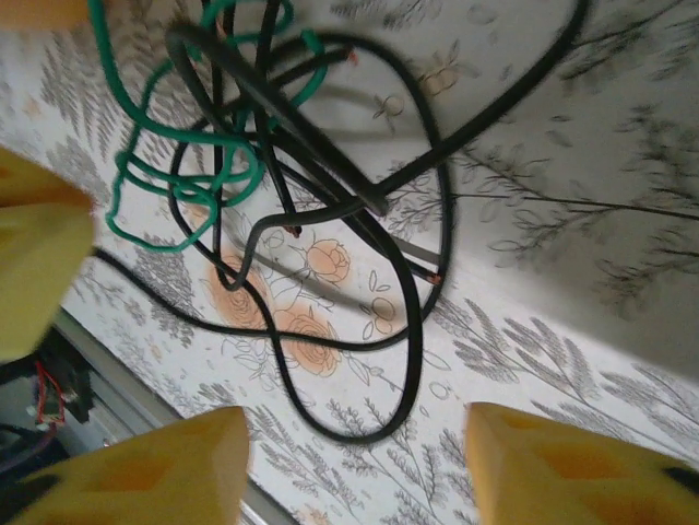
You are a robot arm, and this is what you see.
Which of the point at <355, 456> and the point at <135, 195> is at the front, depth-wise?
=> the point at <355, 456>
How far off is the point at <507, 21> from the point at <284, 41>? [centimeters]
=> 6.8 cm
depth from camera for the point at <507, 21>
[centimeters]
=> 9.6 cm
What's the depth to the point at <297, 444>? [centimeters]
=> 19.7 cm
need distance the point at <135, 195> to the point at <297, 444>
[centimeters]
=> 14.5 cm
